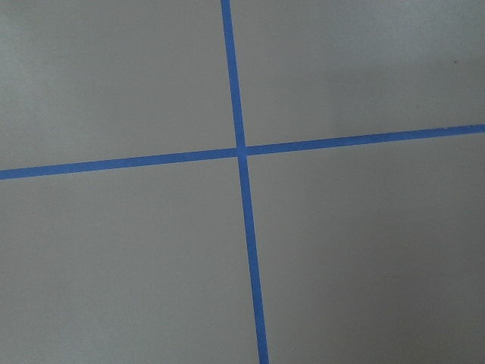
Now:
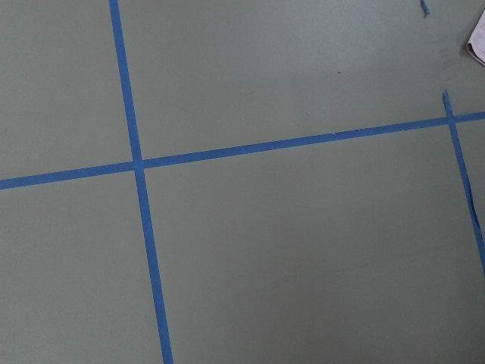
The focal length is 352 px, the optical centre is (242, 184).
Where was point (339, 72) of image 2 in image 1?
[455, 61]
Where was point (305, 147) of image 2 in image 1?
[413, 141]
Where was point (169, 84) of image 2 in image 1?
[276, 70]
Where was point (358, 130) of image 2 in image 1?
[472, 125]
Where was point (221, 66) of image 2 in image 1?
[330, 52]
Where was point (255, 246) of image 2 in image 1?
[354, 242]
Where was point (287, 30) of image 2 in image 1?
[401, 15]
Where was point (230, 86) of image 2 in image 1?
[338, 73]
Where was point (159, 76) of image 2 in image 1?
[266, 62]
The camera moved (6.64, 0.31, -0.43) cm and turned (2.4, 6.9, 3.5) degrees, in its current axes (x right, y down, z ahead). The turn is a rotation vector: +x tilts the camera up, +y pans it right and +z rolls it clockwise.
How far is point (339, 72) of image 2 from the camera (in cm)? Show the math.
In image 1: (455, 61)
Lens distortion: small
Corrected for the turn = (455, 61) rotated by (-2.4, -6.9, -3.5) degrees = (392, 74)
Disparity in x = 392 - 339 = 53 px
Pixels from centre = 392 - 242 = 150 px
Depth = (focal length * move right - pixels from centre * move ahead) / disparity = (352 * 6.64 - 150 * (-0.43)) / 53 = (2337.28 - (-64.5)) / 53 = 2401.78 / 53 = 45.3 cm
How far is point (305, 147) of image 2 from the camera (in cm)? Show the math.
In image 1: (413, 141)
Lens distortion: small
Corrected for the turn = (413, 141) rotated by (-2.4, -6.9, -3.5) degrees = (360, 149)
Disparity in x = 360 - 305 = 55 px
Pixels from centre = 360 - 242 = 118 px
Depth = (focal length * move right - pixels from centre * move ahead) / disparity = (352 * 6.64 - 118 * (-0.43)) / 55 = (2337.28 - (-50.74)) / 55 = 2388.02 / 55 = 43.4 cm
